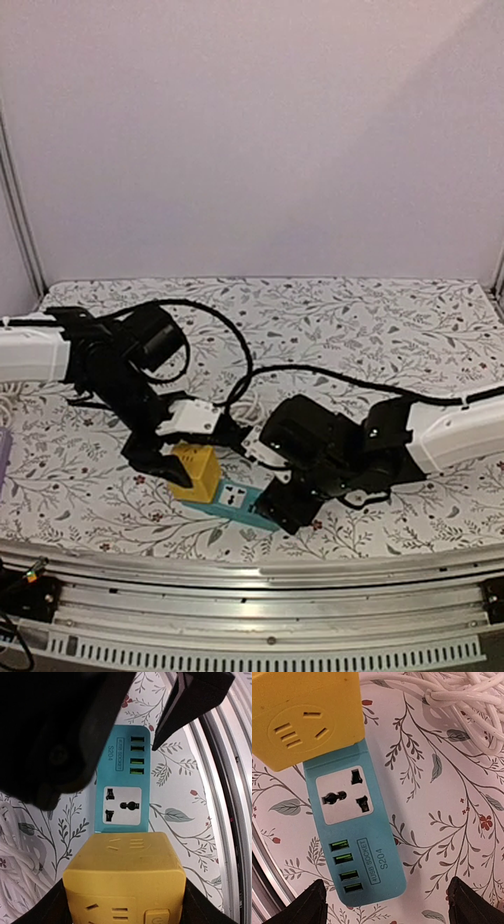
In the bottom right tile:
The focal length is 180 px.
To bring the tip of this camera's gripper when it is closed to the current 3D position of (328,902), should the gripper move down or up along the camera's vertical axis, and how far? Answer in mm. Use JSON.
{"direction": "down", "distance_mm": 41}

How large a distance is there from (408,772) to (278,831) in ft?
0.420

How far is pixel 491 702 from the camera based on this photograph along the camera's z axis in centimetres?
11.0

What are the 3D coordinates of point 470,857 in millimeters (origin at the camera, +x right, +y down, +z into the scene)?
(85, 55, 144)

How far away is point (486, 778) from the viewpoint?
15.2 cm

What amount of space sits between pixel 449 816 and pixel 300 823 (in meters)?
0.131

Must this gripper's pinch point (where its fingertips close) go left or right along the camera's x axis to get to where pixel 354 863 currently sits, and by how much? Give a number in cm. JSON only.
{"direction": "left", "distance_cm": 2.1}

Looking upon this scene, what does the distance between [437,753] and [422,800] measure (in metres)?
0.047

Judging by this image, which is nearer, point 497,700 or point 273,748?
point 273,748

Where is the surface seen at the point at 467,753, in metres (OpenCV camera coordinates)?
(0.087, -0.043, 0.155)

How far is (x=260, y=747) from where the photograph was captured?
0.069m

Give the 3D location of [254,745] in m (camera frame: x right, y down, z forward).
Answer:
(-0.057, -0.024, 0.066)

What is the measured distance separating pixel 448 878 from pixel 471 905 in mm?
87

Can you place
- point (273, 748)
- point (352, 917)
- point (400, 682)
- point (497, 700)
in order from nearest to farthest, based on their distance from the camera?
point (273, 748) → point (497, 700) → point (352, 917) → point (400, 682)

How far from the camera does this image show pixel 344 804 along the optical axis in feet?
0.376

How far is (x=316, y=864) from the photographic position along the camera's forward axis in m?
0.141

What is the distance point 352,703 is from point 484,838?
0.511ft

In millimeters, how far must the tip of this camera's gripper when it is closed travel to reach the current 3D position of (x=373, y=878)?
19

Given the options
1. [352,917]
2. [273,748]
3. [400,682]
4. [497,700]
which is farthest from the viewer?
[400,682]

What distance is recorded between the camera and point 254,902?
134 mm

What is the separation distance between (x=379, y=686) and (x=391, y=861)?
165 millimetres

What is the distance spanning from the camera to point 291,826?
145 millimetres

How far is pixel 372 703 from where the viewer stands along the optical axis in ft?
0.523

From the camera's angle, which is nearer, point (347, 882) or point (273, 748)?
point (273, 748)

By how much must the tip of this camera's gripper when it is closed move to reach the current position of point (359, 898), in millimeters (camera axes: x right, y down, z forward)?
(-18, 16, 15)

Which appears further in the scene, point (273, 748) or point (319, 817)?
point (319, 817)

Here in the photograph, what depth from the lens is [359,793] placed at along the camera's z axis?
0.379 feet
